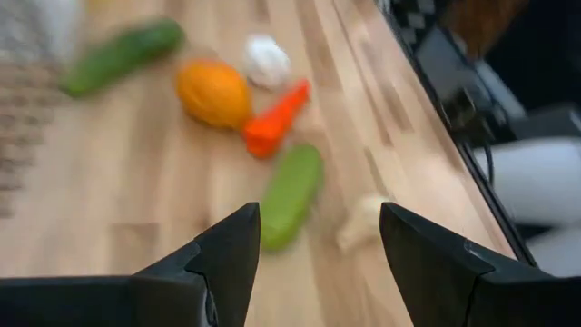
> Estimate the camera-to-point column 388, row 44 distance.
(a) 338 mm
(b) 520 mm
(b) 520 mm
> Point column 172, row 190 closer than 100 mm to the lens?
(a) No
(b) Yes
(a) No
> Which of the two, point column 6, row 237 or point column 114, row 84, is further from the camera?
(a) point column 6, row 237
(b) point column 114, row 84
(b) point column 114, row 84
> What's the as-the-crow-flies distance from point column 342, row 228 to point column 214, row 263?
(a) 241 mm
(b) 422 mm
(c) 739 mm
(a) 241 mm
